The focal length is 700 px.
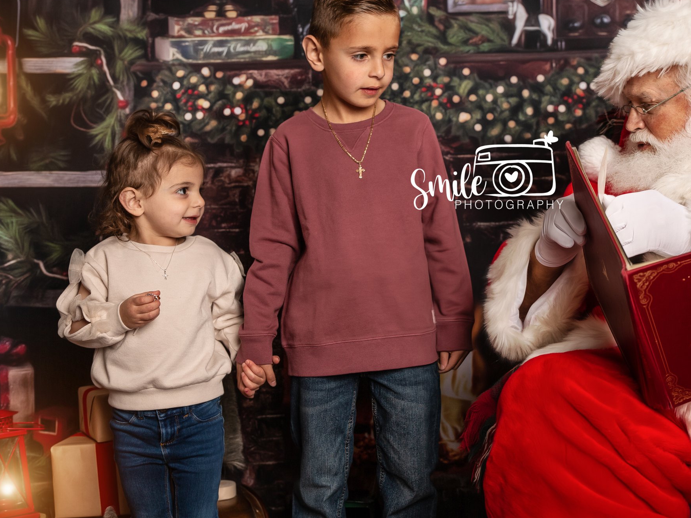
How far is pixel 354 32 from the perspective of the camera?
1826 millimetres

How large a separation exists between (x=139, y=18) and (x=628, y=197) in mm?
1851

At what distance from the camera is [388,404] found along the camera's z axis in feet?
6.31

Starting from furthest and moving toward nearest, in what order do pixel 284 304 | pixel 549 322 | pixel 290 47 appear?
1. pixel 290 47
2. pixel 284 304
3. pixel 549 322

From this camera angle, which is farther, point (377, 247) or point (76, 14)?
point (76, 14)

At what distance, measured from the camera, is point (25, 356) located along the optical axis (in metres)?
2.57

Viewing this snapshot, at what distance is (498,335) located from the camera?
1.74 m

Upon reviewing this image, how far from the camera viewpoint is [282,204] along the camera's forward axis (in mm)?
1954

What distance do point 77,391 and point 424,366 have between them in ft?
4.15

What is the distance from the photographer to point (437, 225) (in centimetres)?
195

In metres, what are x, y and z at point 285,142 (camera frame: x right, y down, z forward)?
(-0.16, -0.32, 1.97)

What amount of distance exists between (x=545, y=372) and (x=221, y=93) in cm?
159

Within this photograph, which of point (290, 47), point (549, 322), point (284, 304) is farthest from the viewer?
point (290, 47)

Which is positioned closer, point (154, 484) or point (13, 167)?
point (154, 484)

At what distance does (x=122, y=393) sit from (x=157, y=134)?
0.70 metres

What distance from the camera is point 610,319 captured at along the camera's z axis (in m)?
1.47

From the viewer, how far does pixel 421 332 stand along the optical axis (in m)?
1.89

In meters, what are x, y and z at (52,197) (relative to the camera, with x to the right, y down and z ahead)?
(-1.03, -0.22, 2.56)

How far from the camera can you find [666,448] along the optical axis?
4.33 ft

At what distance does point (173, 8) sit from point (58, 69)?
1.51 ft

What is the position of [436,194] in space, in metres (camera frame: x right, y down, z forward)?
(0.25, -0.18, 1.92)

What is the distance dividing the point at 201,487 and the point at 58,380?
89 centimetres

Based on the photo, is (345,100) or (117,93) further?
(117,93)
